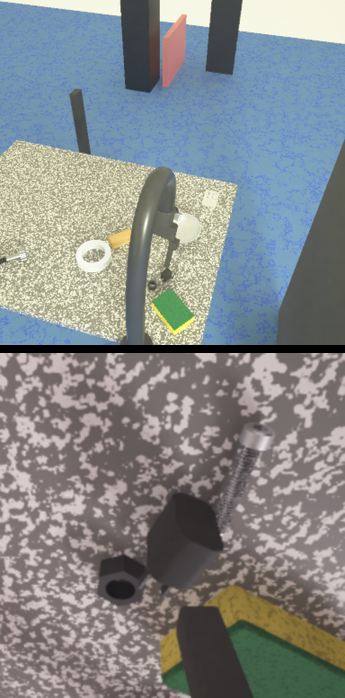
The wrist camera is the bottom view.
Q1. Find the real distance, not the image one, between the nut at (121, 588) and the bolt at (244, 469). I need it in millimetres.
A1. 99 mm.

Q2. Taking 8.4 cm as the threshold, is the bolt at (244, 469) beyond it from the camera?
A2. Yes.

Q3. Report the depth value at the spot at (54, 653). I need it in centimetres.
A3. 26.1 cm.

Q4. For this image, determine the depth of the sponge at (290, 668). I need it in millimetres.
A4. 219 mm.

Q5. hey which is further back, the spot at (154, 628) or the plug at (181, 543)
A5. The spot at (154, 628).

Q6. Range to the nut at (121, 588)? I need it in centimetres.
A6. 21.2 cm.

